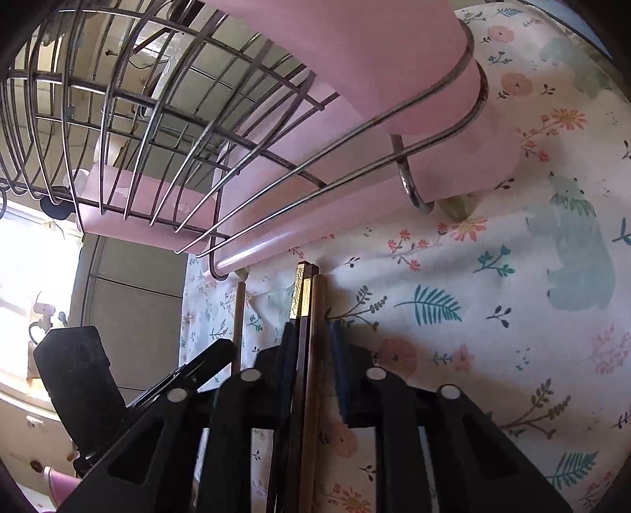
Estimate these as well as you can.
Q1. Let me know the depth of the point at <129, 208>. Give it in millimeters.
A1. 109 mm

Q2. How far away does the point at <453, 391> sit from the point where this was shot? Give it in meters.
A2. 0.068 m

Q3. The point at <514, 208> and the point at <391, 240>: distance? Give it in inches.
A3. 2.6 in

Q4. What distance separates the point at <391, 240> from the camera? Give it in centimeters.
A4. 11.9 cm

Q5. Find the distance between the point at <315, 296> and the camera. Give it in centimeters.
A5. 13.7 cm

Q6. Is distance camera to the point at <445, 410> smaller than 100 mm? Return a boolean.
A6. true

